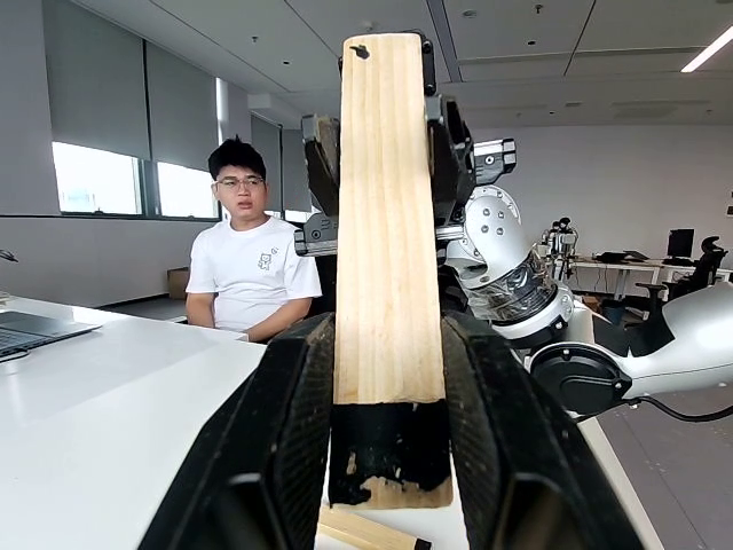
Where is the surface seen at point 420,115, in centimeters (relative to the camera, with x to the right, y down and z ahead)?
(1.4, -6.2, 11.9)

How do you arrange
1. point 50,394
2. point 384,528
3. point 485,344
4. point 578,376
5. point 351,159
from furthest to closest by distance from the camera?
point 50,394, point 384,528, point 578,376, point 351,159, point 485,344

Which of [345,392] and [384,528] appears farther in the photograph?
[384,528]

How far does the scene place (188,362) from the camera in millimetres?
714

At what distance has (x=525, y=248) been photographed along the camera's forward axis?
0.798 ft

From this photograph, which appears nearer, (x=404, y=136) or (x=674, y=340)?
(x=404, y=136)

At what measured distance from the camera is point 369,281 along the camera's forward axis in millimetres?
100

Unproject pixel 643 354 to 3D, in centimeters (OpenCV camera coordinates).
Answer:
(19.2, 4.1, 25.4)

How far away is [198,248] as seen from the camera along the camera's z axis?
115.4 cm

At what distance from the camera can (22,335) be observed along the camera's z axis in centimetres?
77.6

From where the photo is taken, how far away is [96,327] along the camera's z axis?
2.863 feet

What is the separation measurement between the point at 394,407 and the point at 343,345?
0.021m

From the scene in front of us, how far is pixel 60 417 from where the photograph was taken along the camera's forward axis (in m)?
0.502

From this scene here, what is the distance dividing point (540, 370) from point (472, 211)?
12.4cm

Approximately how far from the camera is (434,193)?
0.443 ft

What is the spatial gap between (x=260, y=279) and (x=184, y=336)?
326 millimetres

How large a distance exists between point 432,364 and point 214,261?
119.5 centimetres

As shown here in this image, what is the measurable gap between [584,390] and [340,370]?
0.738ft

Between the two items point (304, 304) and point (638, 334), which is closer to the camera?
point (638, 334)

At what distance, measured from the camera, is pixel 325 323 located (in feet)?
0.297

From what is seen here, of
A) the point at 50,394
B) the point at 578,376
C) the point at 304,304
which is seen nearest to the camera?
the point at 578,376

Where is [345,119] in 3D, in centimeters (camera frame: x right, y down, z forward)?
(-1.2, -6.1, 12.0)

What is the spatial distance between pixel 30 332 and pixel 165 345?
0.314 metres
